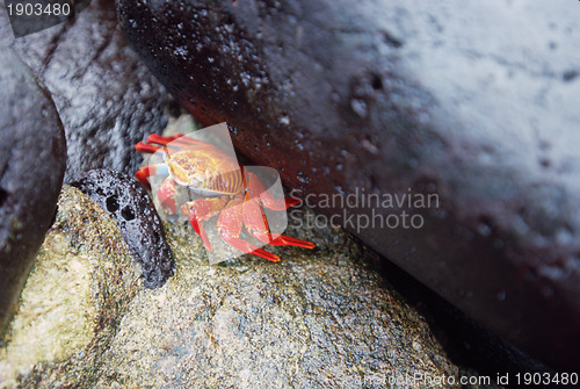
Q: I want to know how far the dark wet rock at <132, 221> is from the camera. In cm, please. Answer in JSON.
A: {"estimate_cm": 31.5}
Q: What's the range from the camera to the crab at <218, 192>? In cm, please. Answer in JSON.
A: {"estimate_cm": 42.9}
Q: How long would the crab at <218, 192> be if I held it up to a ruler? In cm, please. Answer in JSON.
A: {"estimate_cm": 18.2}
